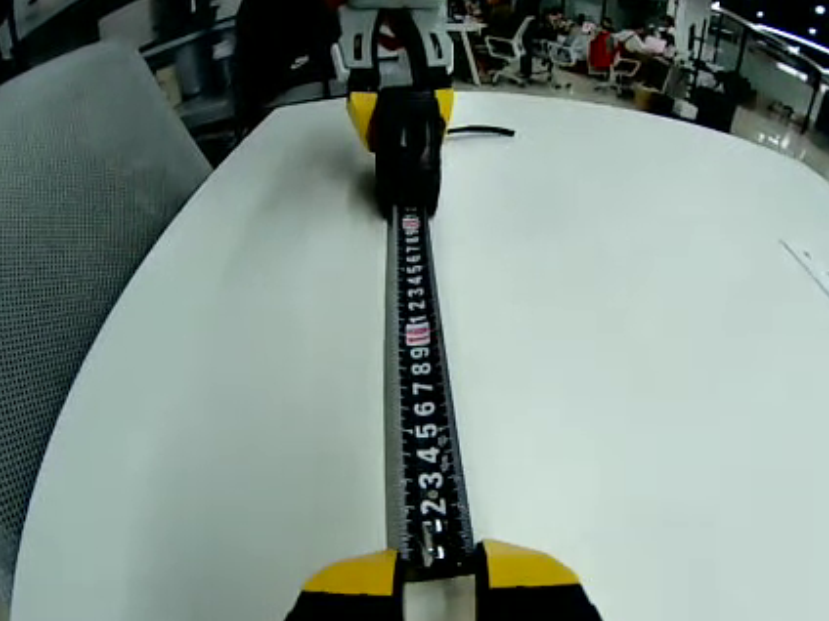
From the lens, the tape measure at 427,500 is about 12.9 centimeters away.
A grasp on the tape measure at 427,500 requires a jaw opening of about 2.6 centimeters.
